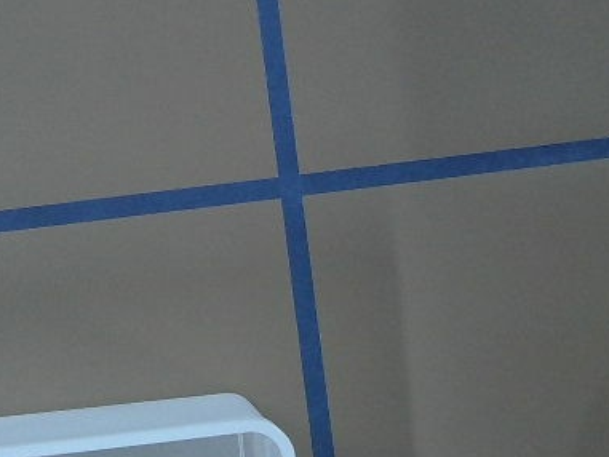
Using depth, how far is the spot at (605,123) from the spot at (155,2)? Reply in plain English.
Going straight from the spot at (605,123) to the spot at (155,2) covers 218 millimetres.
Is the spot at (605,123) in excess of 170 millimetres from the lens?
Yes.
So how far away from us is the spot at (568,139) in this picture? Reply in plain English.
In camera coordinates, the spot at (568,139) has a depth of 363 millimetres.
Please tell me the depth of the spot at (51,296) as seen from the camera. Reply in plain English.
The distance between the lens and the spot at (51,296) is 332 millimetres.
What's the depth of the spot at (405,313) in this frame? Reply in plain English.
The picture puts the spot at (405,313) at a depth of 351 millimetres.
